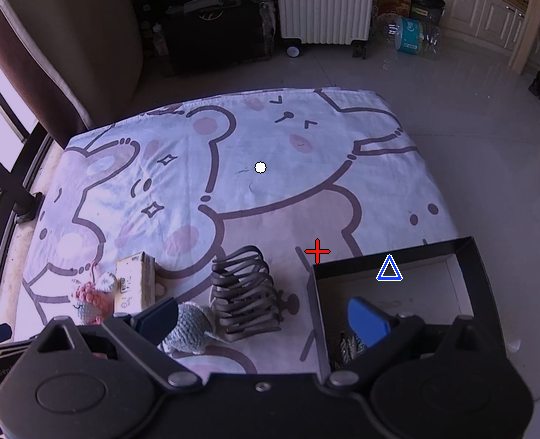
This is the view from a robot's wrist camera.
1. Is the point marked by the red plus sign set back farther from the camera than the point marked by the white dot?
no
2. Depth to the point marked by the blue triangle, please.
The distance between the lens and the point marked by the blue triangle is 29.1 cm.
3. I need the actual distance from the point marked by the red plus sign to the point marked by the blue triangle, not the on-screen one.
The point marked by the red plus sign and the point marked by the blue triangle are 9.0 cm apart.
